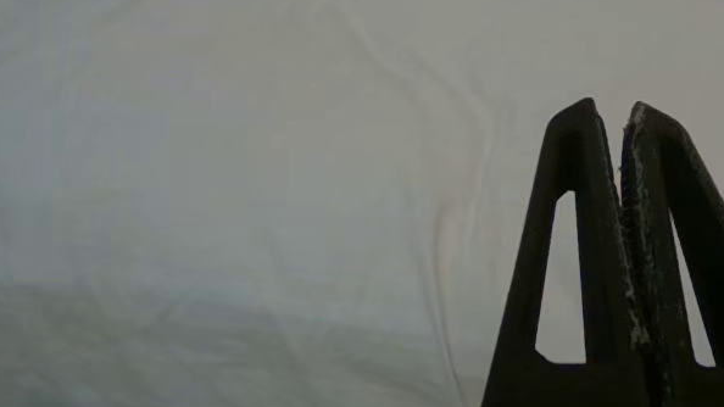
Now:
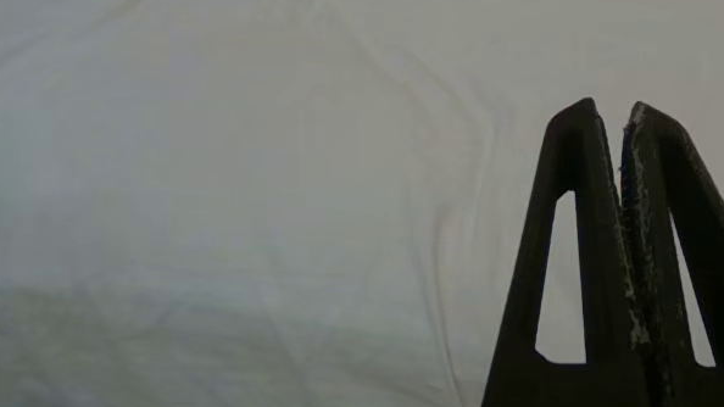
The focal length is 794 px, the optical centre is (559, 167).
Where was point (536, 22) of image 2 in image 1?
[537, 20]
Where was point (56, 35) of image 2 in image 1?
[58, 33]
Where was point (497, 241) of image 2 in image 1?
[498, 238]
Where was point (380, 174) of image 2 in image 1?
[381, 172]
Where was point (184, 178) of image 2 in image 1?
[186, 175]
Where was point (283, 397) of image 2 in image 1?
[284, 394]
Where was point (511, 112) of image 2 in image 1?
[511, 110]
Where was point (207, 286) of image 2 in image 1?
[209, 283]
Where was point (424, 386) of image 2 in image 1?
[425, 383]
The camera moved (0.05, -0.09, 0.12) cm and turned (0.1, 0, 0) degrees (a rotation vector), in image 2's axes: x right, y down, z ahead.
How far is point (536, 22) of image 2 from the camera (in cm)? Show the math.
In image 1: (537, 20)
Lens distortion: small
Without the rotation = (537, 20) rotated by (-0.1, 0, 0) degrees = (537, 21)
Shift in x = 537 - 536 = 1 px, too small to triangulate
Estimated depth ~ 47.1 cm
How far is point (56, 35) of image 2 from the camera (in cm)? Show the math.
In image 1: (58, 33)
Lens distortion: small
Without the rotation = (58, 33) rotated by (-0.1, 0, 0) degrees = (58, 34)
Shift in x = 58 - 56 = 2 px, too small to triangulate
Estimated depth ~ 46.2 cm
